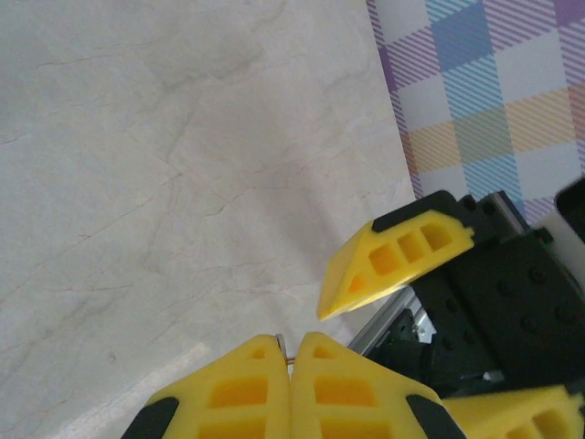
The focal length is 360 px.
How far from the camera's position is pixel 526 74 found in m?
0.589

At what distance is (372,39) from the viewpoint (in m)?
0.636

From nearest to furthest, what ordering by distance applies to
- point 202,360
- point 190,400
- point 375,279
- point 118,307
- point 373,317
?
point 190,400 → point 375,279 → point 118,307 → point 202,360 → point 373,317

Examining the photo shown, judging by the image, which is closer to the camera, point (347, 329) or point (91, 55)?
point (91, 55)

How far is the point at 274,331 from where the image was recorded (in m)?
0.394

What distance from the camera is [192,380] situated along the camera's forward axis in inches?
2.73

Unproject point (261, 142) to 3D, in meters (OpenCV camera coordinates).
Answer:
(-0.029, -0.089, 0.409)

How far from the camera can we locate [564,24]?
54.1cm

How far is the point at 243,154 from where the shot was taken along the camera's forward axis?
0.387m

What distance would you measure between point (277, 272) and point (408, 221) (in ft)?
0.915

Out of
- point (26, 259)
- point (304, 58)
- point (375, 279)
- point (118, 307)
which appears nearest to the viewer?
point (375, 279)

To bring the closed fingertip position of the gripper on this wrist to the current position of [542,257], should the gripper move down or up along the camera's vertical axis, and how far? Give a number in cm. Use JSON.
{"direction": "up", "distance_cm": 2.1}

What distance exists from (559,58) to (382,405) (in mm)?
704

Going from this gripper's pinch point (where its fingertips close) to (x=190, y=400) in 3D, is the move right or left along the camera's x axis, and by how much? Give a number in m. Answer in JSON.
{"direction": "left", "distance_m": 0.018}

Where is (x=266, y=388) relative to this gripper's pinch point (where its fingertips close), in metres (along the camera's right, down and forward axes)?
(-0.005, -0.003, -0.024)

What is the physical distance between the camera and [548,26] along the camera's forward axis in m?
0.553

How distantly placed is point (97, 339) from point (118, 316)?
2.1cm

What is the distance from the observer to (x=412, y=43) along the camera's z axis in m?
0.678

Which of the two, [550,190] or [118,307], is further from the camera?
[550,190]

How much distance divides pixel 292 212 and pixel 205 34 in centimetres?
21.5

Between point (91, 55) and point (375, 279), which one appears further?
point (91, 55)

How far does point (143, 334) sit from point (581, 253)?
0.289 meters

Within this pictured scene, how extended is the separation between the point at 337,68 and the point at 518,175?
0.385m

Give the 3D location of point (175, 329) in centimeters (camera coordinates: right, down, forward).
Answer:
(-9.6, 9.4, 31.0)

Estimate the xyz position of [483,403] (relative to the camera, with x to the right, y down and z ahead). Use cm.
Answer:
(7.6, 7.1, 13.7)

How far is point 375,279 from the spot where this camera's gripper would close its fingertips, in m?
0.051

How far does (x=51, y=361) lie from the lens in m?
0.242
